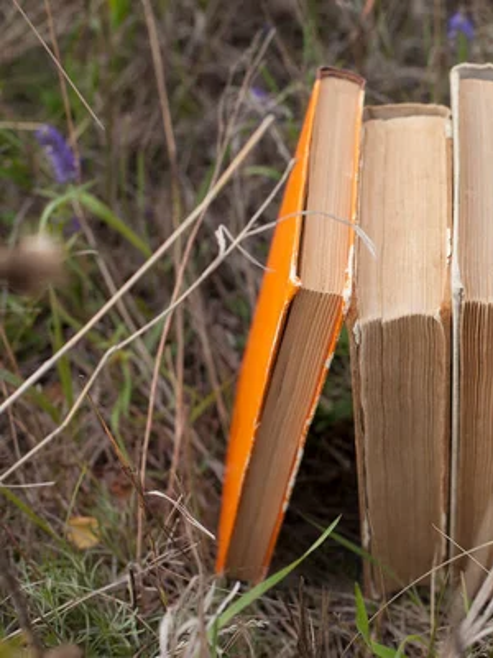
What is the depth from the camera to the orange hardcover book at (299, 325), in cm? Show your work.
Edges: (358, 76), (235, 578)
Physical size across the view ≈ 24.6 cm
Apparent size = √((358 - 235)² + (578 - 76)²) = 517 px
Focal length ≈ 2690 px
Depth = focal length × physical size / apparent size = 2690 × 24.6 / 517 = 128.0 cm
